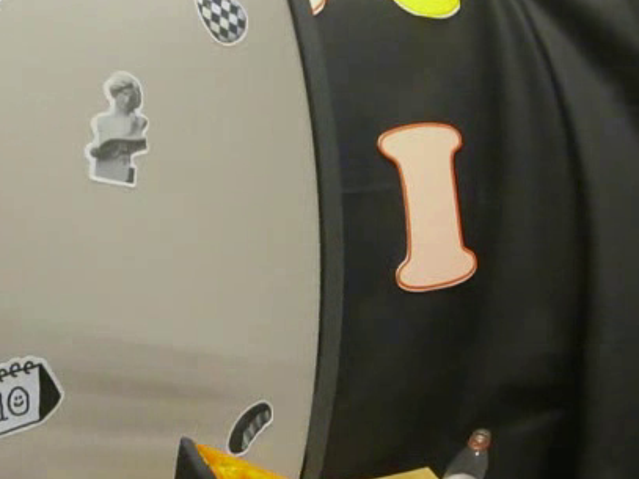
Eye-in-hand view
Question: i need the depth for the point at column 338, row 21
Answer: 85.5 centimeters.

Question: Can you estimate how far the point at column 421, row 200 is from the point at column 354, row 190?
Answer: 12.8 centimeters.

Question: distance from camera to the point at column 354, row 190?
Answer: 85.8 centimeters.

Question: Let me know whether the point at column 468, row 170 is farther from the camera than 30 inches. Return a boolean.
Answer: True

